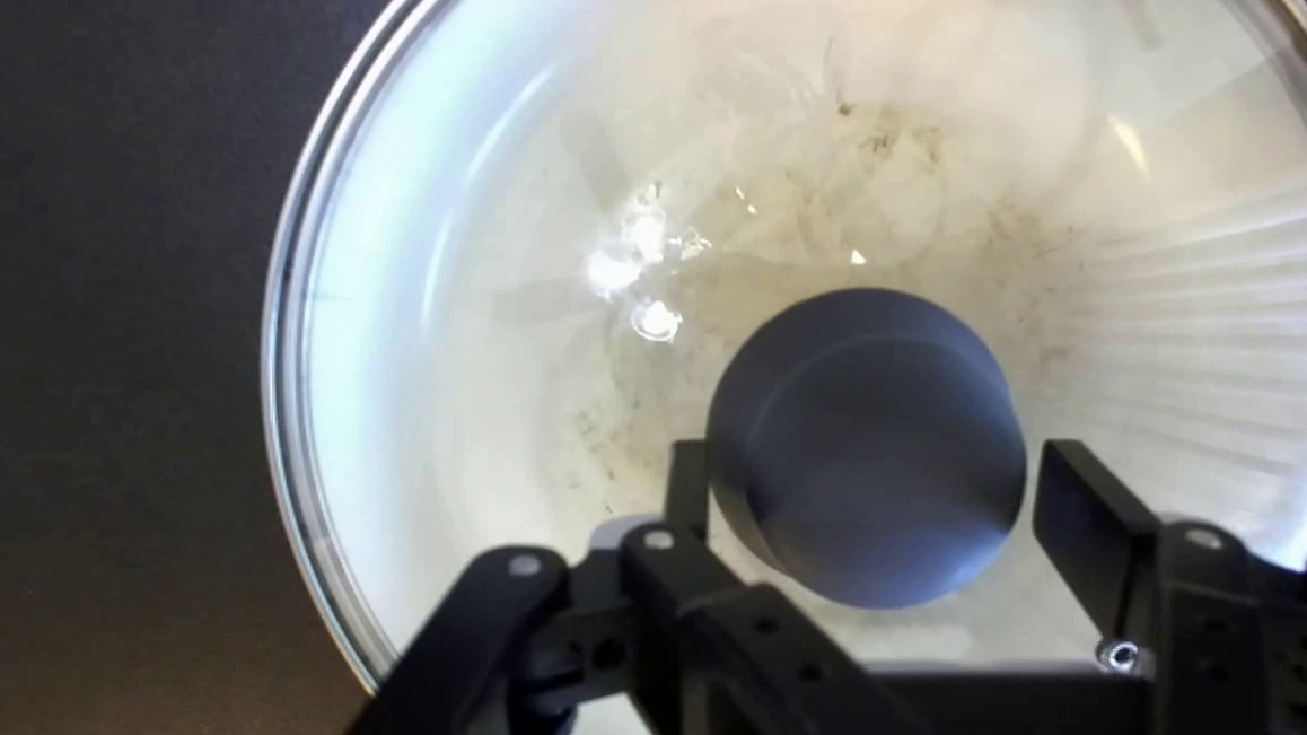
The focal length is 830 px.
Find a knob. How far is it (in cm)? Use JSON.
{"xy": [869, 453], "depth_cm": 16.0}
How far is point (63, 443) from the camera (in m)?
0.266
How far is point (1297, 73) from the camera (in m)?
0.196
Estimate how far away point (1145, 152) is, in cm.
23.0
